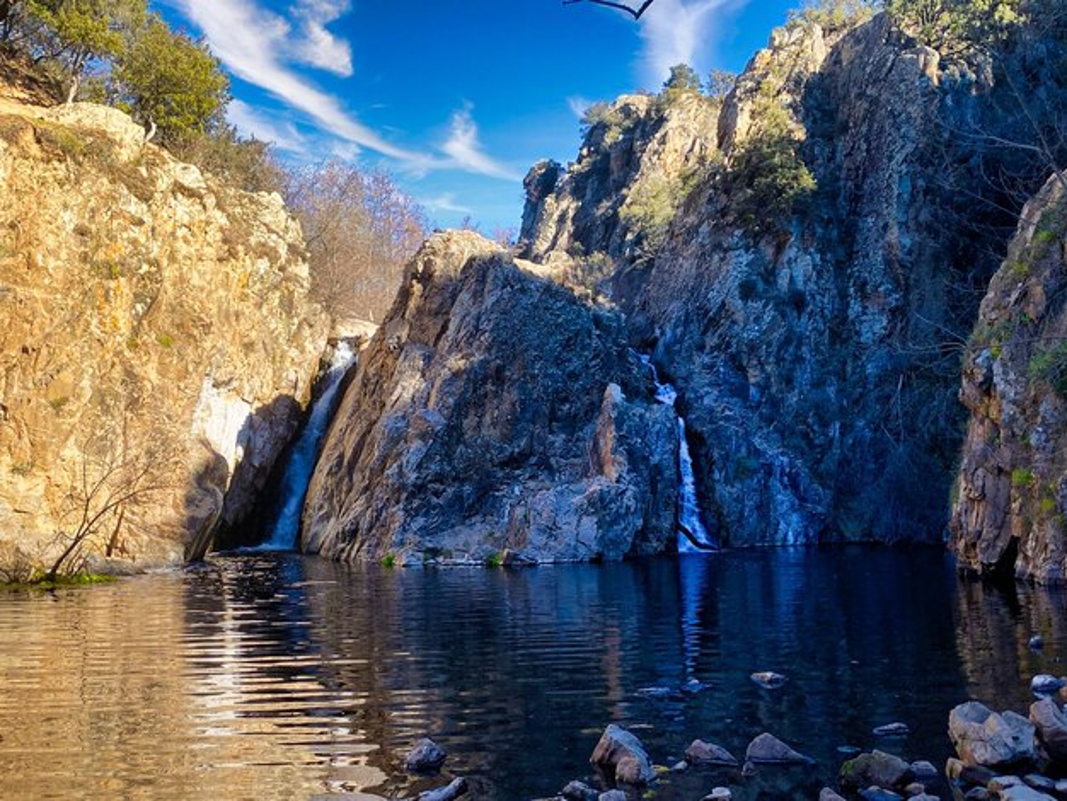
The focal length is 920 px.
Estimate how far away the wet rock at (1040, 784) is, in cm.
833.6
